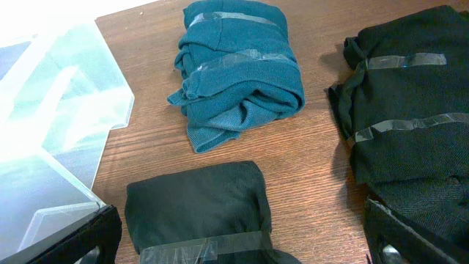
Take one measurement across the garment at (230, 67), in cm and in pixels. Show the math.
Actual span ≈ 12.6 cm
Edges: (183, 81), (291, 51)
Span in the image = √((291 − 183)² + (81 − 51)²) = 112 px
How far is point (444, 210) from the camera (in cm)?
16.8
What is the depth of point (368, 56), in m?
0.248
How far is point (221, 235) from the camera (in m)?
0.166
